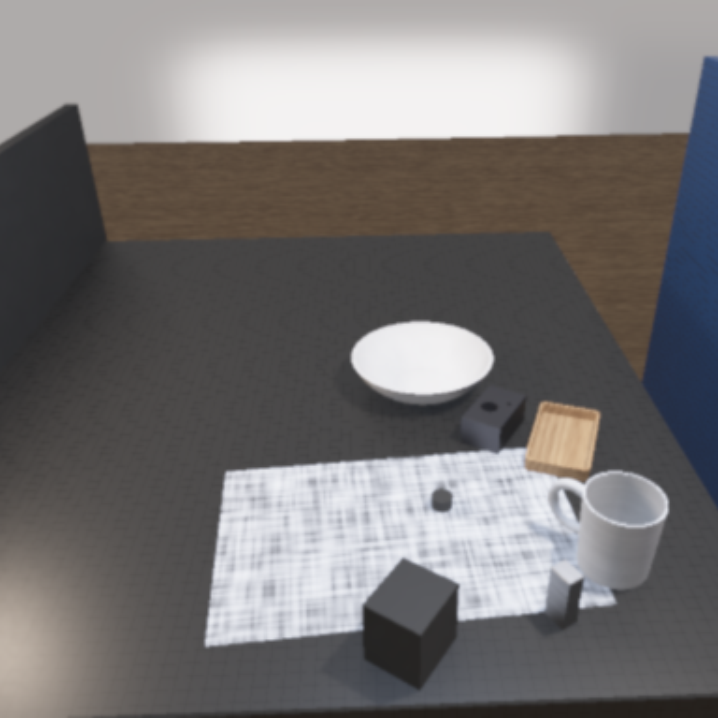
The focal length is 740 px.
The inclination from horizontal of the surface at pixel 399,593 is 0°.
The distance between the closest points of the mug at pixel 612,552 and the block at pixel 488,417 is 4.6 inches.
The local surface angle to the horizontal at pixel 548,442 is 0°.
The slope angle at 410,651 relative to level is 90°.
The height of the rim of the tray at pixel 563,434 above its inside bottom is 0.5 inches.
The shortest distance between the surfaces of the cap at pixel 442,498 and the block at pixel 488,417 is 3.6 inches.
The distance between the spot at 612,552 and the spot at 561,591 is 2.5 inches.
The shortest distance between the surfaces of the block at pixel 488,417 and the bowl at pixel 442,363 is 0.5 inches.
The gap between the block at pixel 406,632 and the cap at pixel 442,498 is 5.0 inches.
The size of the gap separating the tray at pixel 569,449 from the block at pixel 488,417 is 0.6 inches.
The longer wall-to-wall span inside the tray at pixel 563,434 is 4.3 inches.
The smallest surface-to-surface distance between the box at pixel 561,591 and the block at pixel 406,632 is 3.1 inches.
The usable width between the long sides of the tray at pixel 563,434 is 2.4 inches.
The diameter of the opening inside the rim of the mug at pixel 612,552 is 2.7 inches.
